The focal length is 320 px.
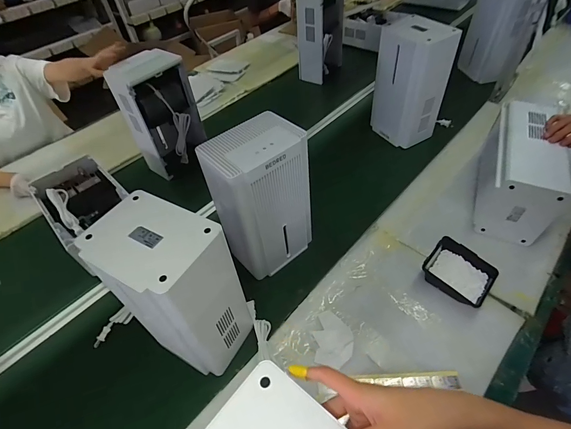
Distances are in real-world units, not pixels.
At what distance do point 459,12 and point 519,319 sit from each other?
187.1 centimetres

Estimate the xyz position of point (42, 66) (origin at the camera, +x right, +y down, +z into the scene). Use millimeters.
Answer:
(-887, -539, 1177)

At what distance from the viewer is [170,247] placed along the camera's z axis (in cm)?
47.2

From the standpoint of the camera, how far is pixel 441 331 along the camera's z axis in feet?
2.24

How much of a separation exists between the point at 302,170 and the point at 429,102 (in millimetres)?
587

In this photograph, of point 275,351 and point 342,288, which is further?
point 342,288

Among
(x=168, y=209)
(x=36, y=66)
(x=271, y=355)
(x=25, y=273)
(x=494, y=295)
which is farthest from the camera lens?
(x=36, y=66)

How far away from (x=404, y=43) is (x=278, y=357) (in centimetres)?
88.5

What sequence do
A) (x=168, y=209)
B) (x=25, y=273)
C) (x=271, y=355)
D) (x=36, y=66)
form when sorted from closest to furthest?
(x=168, y=209) < (x=271, y=355) < (x=25, y=273) < (x=36, y=66)

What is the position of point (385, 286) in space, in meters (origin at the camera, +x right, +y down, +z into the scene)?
(0.240, 0.173, 0.770)

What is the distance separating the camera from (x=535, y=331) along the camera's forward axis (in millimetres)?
676

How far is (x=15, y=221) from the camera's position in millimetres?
1019

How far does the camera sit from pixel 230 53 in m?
1.71

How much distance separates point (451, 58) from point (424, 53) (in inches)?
5.38

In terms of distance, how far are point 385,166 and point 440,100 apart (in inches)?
12.52

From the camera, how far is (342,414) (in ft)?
1.04

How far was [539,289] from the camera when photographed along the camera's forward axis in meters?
0.71

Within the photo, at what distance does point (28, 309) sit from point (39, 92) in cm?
81.5

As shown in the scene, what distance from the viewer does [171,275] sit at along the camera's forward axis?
436 millimetres

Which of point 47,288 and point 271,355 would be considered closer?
point 271,355

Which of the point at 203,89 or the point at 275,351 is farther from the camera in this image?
the point at 203,89

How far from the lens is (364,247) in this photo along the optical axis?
81.9 cm

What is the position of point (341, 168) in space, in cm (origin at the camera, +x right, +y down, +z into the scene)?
(25.4, -20.7, 145.9)
